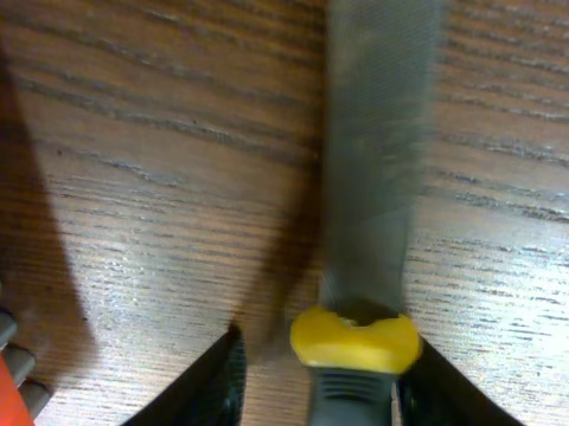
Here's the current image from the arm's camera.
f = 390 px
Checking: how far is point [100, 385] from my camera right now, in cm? Maybe 10.9 cm.
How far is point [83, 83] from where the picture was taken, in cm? Close to 7.3 cm.
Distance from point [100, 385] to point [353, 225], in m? It comes to 0.084 m.
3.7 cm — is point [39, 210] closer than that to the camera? no
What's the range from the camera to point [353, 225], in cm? That's 7.5 cm.
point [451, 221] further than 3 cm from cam yes
